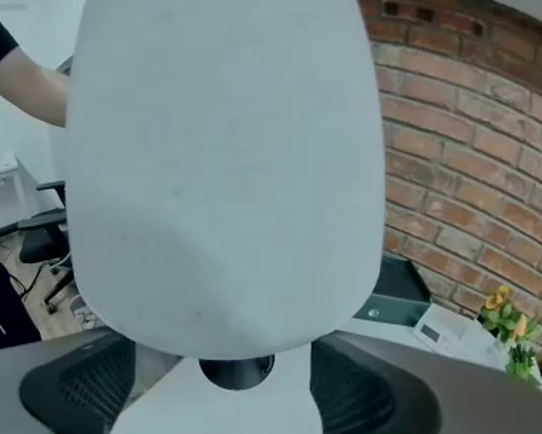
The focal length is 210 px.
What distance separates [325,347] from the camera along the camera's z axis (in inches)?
2.87

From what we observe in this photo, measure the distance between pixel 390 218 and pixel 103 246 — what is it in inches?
23.41

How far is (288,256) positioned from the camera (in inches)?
2.17

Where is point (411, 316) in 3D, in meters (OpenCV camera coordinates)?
(0.299, 0.199, 0.404)

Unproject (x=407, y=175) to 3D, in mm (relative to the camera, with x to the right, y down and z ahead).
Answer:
(322, -96, 485)

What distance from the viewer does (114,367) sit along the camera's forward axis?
5.4 centimetres

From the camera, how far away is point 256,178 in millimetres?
49

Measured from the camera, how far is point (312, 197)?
0.177 ft

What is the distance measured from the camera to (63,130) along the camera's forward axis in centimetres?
138.0

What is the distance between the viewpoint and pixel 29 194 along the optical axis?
128.4cm

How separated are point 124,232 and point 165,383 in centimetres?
31.0

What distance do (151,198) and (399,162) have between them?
0.563 m

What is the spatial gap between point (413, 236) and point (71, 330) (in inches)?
61.93

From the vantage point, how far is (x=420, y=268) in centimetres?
52.3

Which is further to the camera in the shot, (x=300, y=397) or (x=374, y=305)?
(x=374, y=305)

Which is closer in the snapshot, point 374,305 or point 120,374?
point 120,374

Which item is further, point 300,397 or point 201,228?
point 300,397

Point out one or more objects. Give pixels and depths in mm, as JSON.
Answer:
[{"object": "shade", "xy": [226, 131], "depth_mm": 46}]
